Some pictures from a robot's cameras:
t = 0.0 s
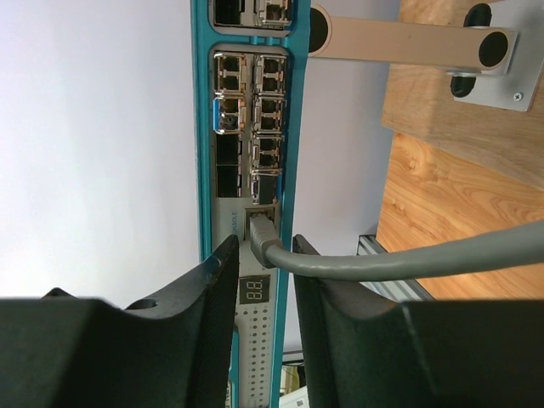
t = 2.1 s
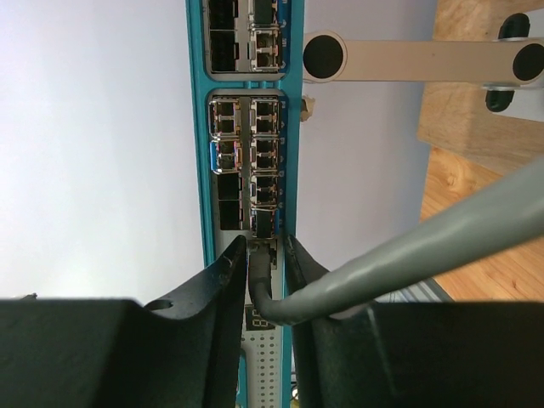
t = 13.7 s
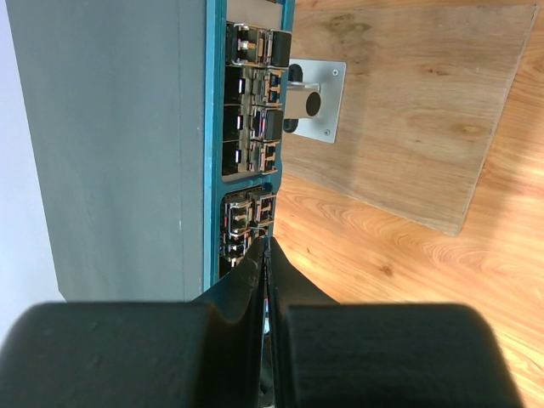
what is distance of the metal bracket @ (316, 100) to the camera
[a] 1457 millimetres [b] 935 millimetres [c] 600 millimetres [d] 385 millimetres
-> d
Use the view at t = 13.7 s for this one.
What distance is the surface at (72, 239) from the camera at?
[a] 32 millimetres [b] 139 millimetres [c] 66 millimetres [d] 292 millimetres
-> d
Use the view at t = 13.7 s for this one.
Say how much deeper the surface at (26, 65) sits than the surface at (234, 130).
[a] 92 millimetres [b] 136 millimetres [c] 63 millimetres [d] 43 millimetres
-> b
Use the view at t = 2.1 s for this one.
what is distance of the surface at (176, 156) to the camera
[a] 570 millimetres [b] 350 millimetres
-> a
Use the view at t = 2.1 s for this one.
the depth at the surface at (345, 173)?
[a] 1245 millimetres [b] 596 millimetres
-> b
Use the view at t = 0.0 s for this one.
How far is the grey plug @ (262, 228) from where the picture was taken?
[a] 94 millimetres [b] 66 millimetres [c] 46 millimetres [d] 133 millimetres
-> d
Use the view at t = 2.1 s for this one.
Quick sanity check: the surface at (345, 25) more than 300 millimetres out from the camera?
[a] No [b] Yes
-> b
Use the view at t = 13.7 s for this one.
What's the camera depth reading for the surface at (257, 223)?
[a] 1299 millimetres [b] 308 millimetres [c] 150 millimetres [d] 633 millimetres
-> c
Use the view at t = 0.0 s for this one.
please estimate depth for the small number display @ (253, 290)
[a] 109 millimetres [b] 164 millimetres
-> b
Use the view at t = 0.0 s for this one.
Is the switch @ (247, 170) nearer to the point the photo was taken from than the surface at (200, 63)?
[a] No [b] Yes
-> a
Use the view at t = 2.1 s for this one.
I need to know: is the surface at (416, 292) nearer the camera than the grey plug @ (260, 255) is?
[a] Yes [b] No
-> b
